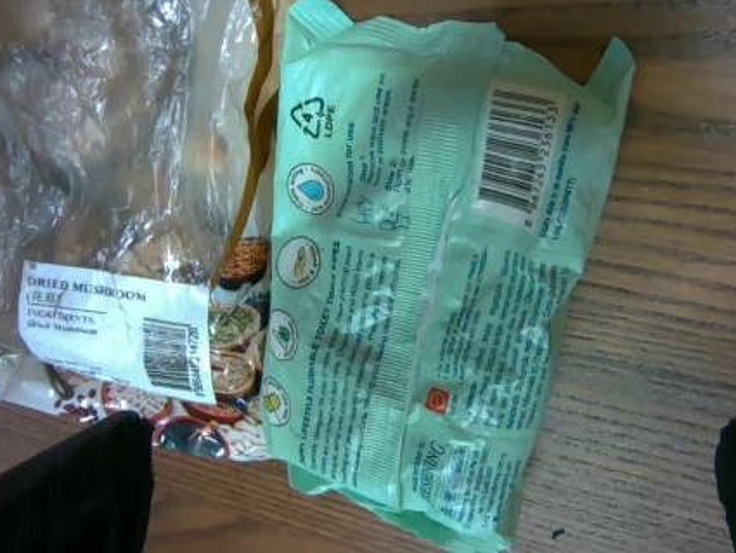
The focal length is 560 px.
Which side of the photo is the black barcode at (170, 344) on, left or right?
Left

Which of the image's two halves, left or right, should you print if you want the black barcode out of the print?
Right

